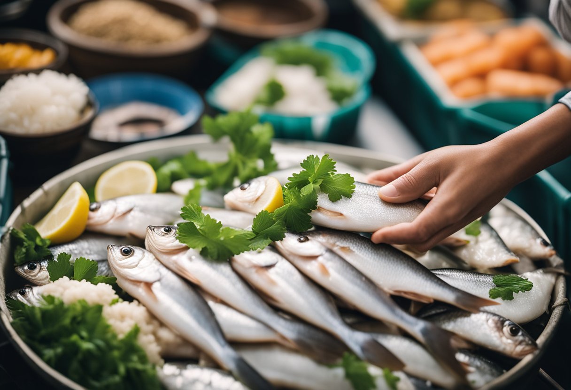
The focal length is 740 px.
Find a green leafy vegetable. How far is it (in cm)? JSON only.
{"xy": [509, 286], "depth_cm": 66.0}
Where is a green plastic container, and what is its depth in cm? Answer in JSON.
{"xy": [323, 123], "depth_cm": 96.6}
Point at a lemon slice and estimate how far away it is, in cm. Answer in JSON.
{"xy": [126, 181], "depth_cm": 79.3}
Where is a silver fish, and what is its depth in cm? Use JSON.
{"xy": [338, 210], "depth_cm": 65.2}
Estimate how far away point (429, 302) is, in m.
0.633
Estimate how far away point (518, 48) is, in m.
1.143
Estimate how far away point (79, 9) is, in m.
1.133
